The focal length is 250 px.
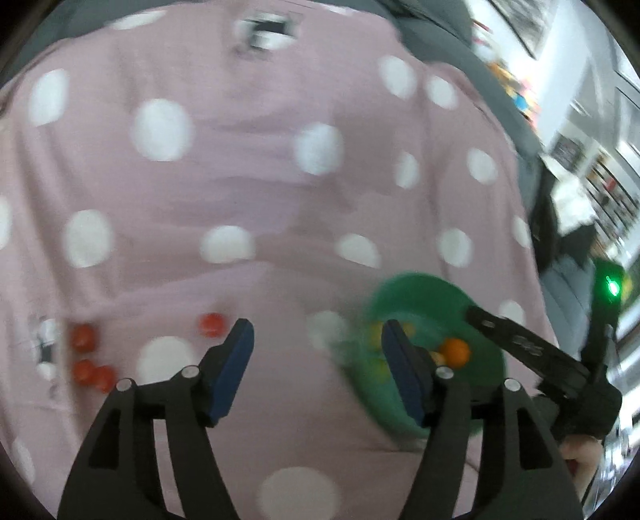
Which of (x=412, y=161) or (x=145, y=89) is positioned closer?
(x=145, y=89)

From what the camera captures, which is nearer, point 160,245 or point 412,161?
point 160,245

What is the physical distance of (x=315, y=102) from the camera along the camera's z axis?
252 millimetres

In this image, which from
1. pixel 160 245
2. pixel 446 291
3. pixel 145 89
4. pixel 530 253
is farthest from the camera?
pixel 530 253

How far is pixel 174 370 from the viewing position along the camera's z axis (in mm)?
206

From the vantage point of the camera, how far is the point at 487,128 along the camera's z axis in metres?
0.41

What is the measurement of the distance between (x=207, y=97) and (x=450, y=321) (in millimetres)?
412

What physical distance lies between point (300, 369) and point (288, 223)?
0.20 meters

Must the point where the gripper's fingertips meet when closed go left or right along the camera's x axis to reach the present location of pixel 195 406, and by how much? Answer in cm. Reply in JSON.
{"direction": "left", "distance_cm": 3.9}

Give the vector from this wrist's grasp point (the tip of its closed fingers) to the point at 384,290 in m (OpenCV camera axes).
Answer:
(0.067, -0.005, 0.120)

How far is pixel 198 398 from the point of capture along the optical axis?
0.215 feet

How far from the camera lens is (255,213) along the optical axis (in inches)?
12.54

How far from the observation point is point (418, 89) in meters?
0.32

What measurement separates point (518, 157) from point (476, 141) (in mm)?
466

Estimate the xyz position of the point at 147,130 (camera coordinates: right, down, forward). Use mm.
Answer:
(-183, -140, 185)

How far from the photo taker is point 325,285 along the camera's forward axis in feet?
0.99

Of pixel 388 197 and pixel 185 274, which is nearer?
pixel 185 274

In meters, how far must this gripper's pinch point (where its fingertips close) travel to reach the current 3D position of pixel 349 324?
0.17

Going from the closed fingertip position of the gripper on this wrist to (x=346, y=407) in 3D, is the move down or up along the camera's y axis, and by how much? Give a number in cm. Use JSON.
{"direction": "down", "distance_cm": 10.3}

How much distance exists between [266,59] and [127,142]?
0.591 feet

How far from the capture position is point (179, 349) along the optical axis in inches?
8.77

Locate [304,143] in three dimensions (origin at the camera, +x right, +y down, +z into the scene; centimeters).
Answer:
(-2.0, -14.7, 28.2)

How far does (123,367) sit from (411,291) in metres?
0.36

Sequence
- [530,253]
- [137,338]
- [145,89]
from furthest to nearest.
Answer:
1. [530,253]
2. [137,338]
3. [145,89]

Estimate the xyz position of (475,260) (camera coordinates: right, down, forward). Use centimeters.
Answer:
(29.7, -0.3, 40.6)

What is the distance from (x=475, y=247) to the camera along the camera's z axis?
40.9 cm

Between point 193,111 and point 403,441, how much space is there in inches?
15.35
